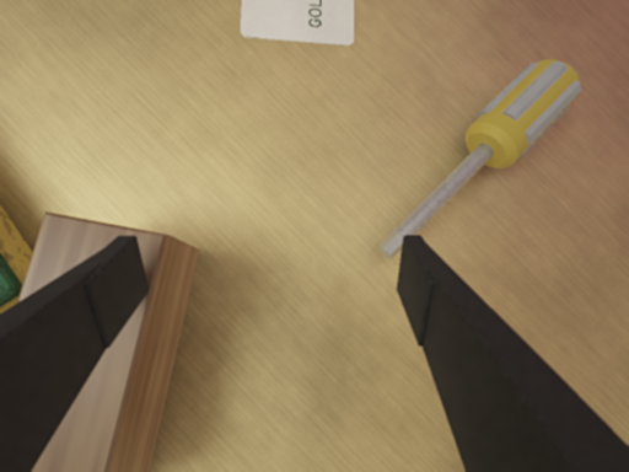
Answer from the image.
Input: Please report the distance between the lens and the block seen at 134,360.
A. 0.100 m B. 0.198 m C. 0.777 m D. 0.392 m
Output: A
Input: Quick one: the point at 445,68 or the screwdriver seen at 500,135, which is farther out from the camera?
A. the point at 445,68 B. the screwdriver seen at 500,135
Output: A
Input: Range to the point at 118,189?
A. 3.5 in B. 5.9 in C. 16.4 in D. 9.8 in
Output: B
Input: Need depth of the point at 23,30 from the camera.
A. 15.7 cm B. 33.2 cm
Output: A
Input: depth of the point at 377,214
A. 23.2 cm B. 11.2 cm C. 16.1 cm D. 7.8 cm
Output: C
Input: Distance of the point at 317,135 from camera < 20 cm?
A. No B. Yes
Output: B
